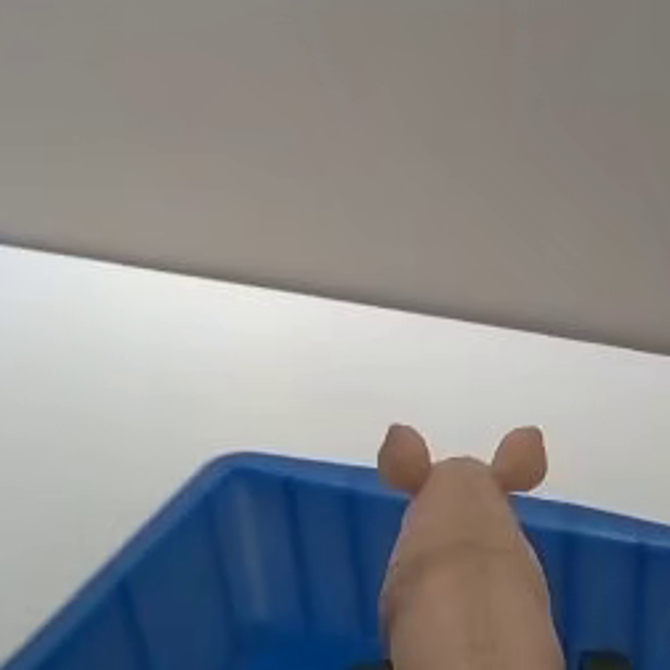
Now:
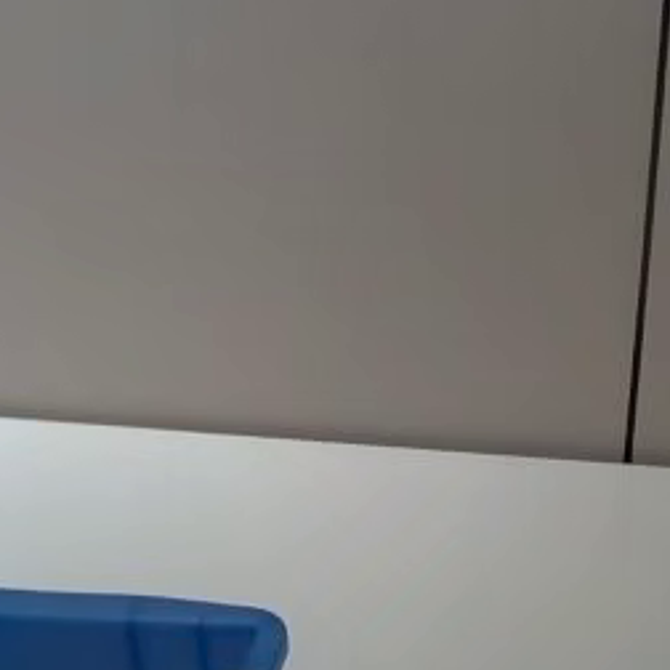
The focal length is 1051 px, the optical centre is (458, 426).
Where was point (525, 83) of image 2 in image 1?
out of view
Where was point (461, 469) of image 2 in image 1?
out of view
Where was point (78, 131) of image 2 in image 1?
[499, 15]
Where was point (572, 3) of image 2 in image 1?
out of view
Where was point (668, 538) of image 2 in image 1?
out of view
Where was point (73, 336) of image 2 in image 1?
[464, 230]
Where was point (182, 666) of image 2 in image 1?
[614, 585]
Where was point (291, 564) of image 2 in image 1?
out of view
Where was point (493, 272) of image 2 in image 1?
out of view
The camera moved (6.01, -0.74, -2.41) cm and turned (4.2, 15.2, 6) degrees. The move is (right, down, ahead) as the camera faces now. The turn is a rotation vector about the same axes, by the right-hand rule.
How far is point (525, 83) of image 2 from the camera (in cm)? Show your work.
In image 1: out of view, so can't triangulate
Estimated depth ≈ 50.2 cm
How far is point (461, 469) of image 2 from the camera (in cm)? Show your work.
In image 1: out of view, so can't triangulate
Estimated depth ≈ 57.2 cm
